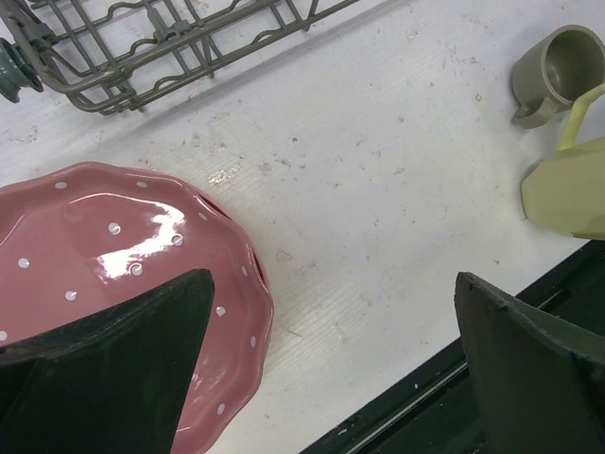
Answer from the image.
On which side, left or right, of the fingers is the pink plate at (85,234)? left
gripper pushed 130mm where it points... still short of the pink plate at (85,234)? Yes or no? No.
